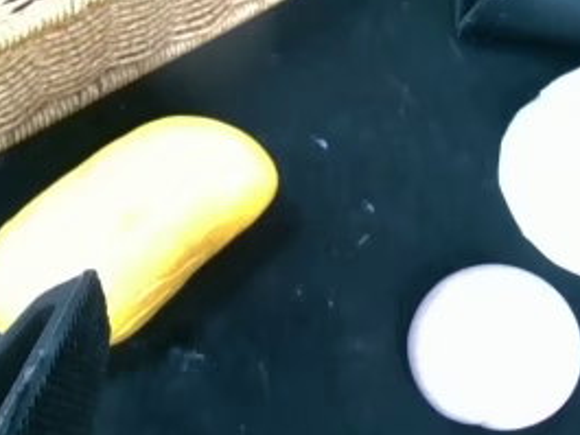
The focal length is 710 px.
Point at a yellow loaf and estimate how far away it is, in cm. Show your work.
Location: (171, 191)
Edge pixels: (70, 173), (174, 291)
Span in the image = sqrt((174 - 70)**2 + (291 - 173)**2) = 157 px
Physical span ~ 5.5 cm
Distance = focal length * physical span / span in the image = 710 * 5.5 / 157 = 24.9 cm
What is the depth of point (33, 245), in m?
0.24
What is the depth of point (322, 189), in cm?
31.7
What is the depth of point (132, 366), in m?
0.28
